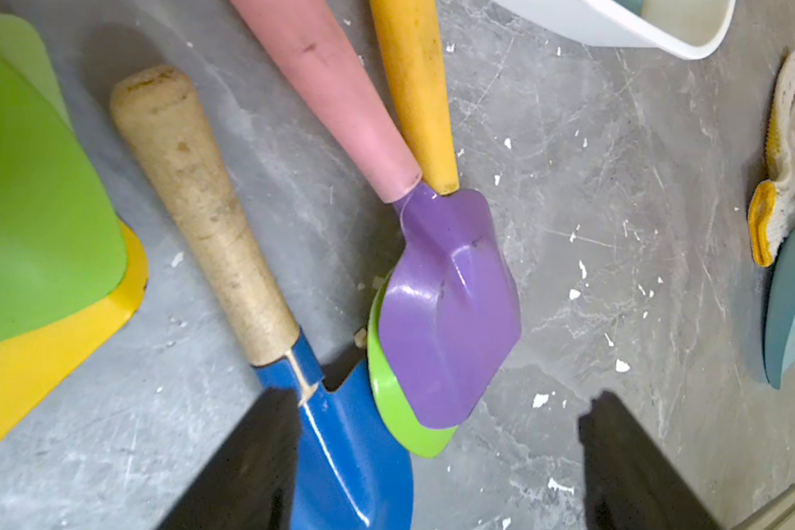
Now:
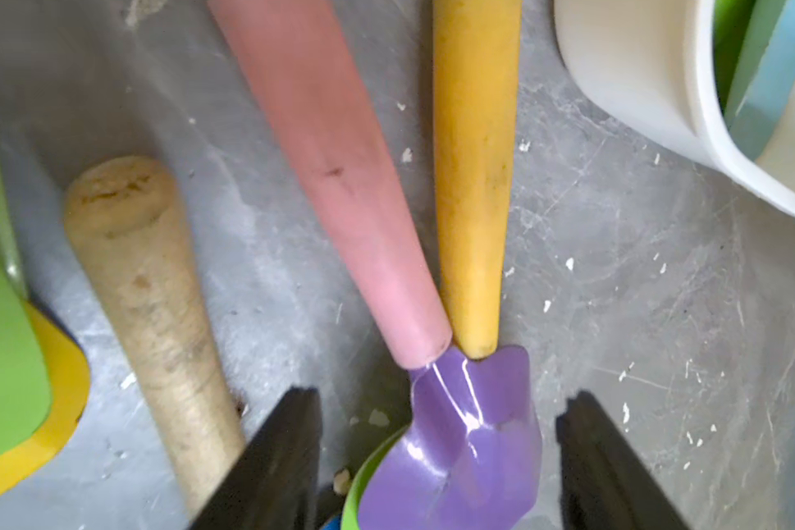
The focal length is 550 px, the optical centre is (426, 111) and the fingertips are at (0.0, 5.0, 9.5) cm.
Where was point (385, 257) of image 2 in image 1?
[358, 111]
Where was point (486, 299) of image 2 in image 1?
[442, 147]
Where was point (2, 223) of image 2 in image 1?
[69, 126]
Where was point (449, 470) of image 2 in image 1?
[441, 289]
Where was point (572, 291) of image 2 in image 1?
[514, 166]
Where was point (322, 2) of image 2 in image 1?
out of view
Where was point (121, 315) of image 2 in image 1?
[170, 178]
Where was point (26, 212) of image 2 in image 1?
[80, 123]
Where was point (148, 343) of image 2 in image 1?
[195, 198]
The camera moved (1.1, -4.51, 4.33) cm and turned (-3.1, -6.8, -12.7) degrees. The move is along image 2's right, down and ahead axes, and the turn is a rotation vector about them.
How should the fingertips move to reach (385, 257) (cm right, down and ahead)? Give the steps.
Match in image 1: (358, 111)
Lens distortion: small
Corrected for the turn = (358, 111) rotated by (3.1, 6.8, 12.7) degrees = (428, 74)
Disparity in y = 74 − 257 = -183 px
Pixels from centre = 74 − 111 = -37 px
Depth = (focal length × move down − pixels from centre × move ahead) / disparity = (550 × (-4.51) − (-37) × 4.33) / (-183) = (-2480.5 − (-160.21)) / (-183) = -2320.29 / (-183) = 12.7 cm
Right of the camera ≈ -0.9 cm
Down from the camera ≈ 3.2 cm
Offset = (right, down, depth) − fingertips = (-0.9, 3.2, 12.7) − (0.0, 5.0, 9.5) = (-0.9, -1.8, 3.2) cm
If I closed now, would that point be between the fingertips? no
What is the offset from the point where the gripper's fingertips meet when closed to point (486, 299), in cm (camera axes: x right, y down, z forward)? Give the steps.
Match in image 1: (442, 147)
Lens distortion: small
Corrected for the turn = (442, 147) rotated by (3.1, 6.8, 12.7) degrees = (502, 128)
Disparity in y = 128 − 299 = -171 px
Pixels from centre = 128 − 111 = 17 px
Depth = (focal length × move down − pixels from centre × move ahead) / disparity = (550 × (-4.51) − 17 × 4.33) / (-171) = (-2480.5 − 73.61) / (-171) = -2554.11 / (-171) = 14.9 cm
Right of the camera ≈ 1.6 cm
Down from the camera ≈ 4.8 cm
Offset = (right, down, depth) − fingertips = (1.6, 4.8, 14.9) − (0.0, 5.0, 9.5) = (1.6, -0.2, 5.4) cm
If I closed now, would that point be between the fingertips? no
